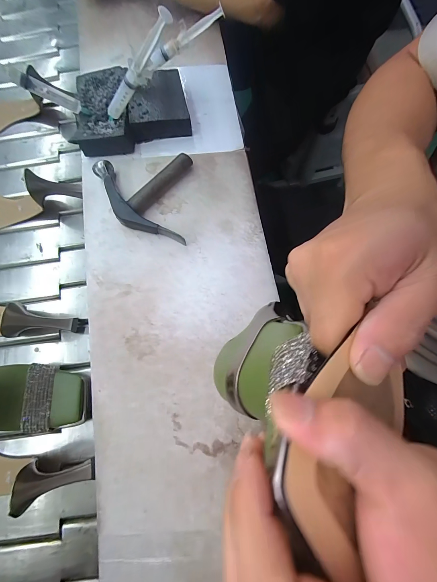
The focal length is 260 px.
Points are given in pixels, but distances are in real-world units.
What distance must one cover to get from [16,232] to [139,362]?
329 mm

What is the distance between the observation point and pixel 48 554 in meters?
0.331

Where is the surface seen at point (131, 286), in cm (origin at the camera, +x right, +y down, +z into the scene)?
(-11.7, -0.6, 35.3)

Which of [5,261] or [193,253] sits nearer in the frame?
[193,253]

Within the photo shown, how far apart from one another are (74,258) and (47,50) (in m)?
0.484

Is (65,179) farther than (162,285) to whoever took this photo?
Yes

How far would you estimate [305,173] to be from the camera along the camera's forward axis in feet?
3.555

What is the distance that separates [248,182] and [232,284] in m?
0.156

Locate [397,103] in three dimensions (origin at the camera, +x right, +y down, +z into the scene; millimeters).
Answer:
(160, -168, 233)

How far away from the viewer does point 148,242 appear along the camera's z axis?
0.366 m

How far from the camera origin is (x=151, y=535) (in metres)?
0.282

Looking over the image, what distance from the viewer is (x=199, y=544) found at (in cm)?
27.9

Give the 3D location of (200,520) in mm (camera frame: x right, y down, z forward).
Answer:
(-20, 251, 284)

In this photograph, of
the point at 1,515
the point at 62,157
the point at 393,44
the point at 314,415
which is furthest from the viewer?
the point at 393,44

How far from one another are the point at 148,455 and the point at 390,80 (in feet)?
1.542

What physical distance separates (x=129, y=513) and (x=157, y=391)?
5.15 inches

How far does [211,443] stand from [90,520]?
0.205 meters

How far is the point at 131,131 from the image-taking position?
0.375 metres

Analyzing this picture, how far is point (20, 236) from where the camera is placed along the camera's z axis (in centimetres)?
43.9

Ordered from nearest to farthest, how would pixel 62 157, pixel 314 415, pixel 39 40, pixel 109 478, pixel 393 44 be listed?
pixel 314 415
pixel 109 478
pixel 62 157
pixel 39 40
pixel 393 44

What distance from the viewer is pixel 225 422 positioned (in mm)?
309

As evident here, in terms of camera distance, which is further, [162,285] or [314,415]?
[162,285]

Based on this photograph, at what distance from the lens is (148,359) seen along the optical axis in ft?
1.080
